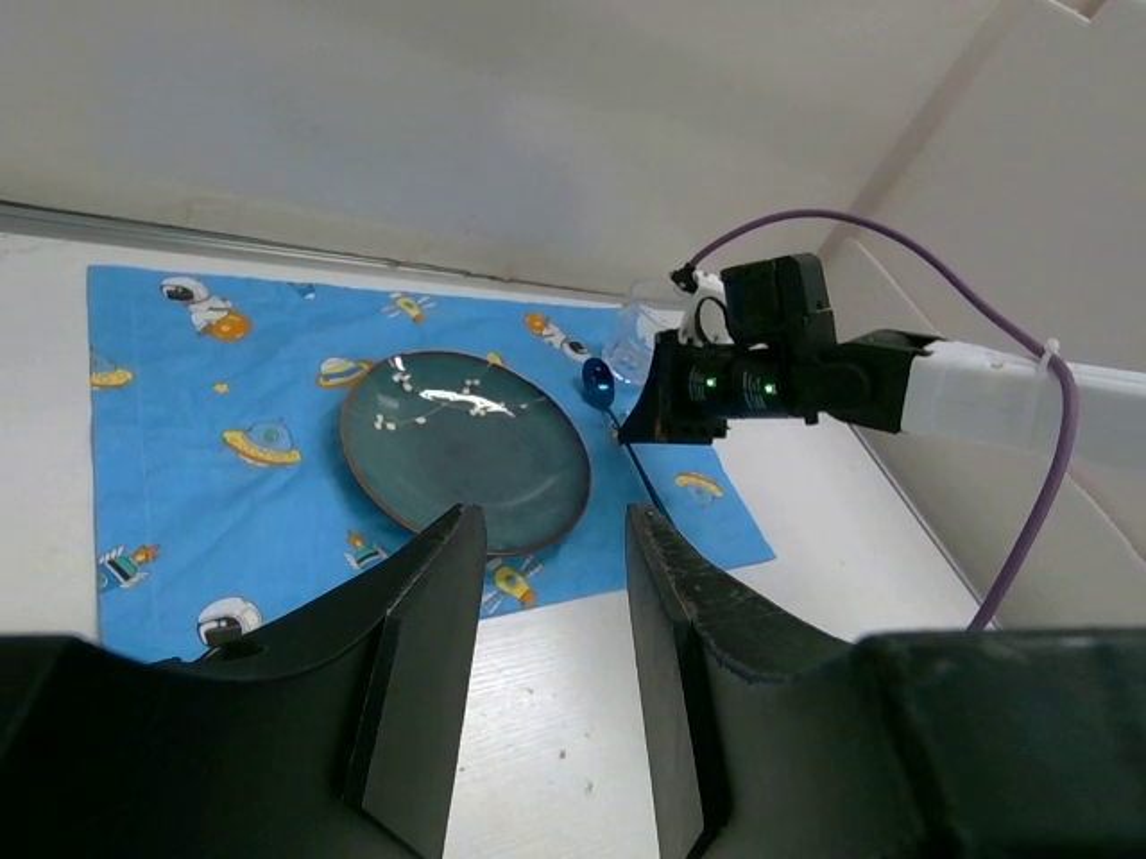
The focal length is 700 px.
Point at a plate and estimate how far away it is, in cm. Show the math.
Location: (443, 428)
Endpoints: (343, 413), (590, 487)
Span in pixels = sqrt((590 - 343)^2 + (487 - 413)^2) = 258 px
Physical span ≈ 21.2 cm
Distance = focal length * physical span / span in pixels = 700 * 21.2 / 258 = 57.5 cm
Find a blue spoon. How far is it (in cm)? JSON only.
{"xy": [598, 383], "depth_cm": 71.1}
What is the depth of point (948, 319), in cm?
87.2
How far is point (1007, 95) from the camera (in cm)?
80.0
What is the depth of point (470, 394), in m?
0.631
